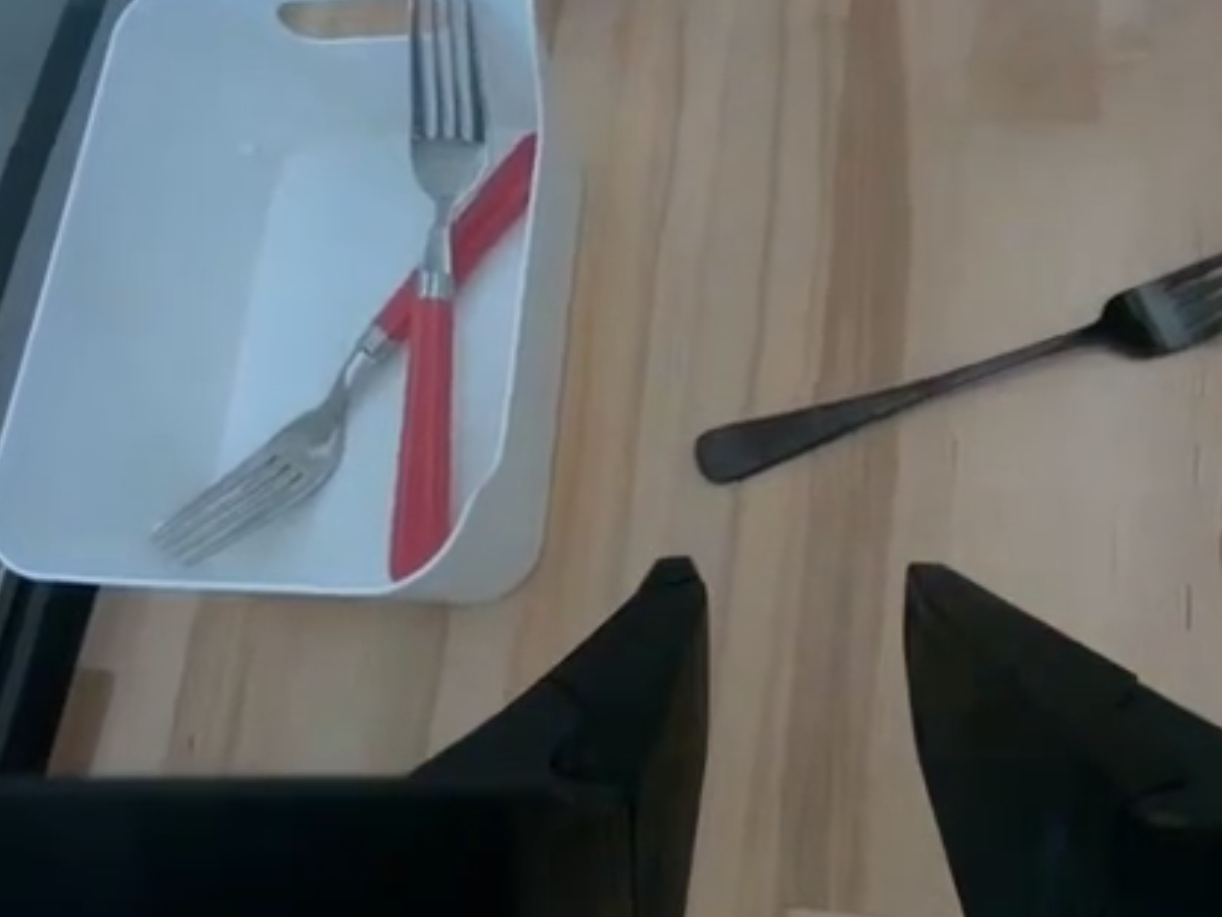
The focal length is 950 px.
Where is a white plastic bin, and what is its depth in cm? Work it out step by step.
Position in the image: (148, 263)
Edge pixels: (51, 252), (564, 289)
Apparent span = √((564 − 51)² + (289 − 252)²) = 514 px
Actual span ≈ 15.1 cm
Distance from the camera = focal length × actual span ÷ apparent span = 950 × 15.1 ÷ 514 = 27.9 cm
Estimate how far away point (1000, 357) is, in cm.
31.2
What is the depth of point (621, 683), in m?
0.073
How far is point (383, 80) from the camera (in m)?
0.332
